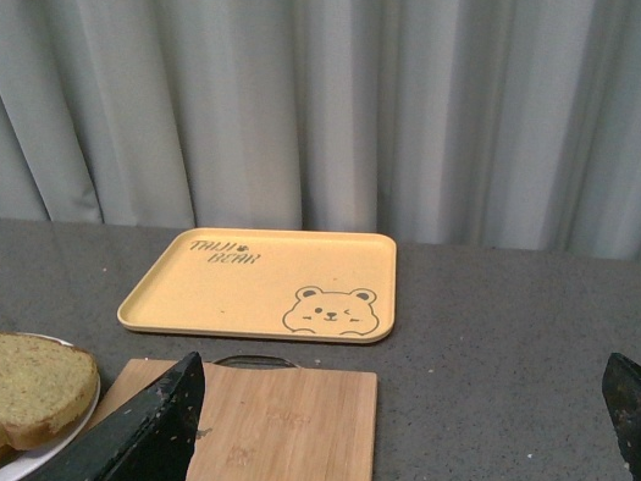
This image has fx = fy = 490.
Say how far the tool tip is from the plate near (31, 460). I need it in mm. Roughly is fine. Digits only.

395

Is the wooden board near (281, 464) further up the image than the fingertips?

no

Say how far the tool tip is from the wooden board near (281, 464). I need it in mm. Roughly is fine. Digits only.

306

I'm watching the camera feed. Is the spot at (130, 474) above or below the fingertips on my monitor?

below

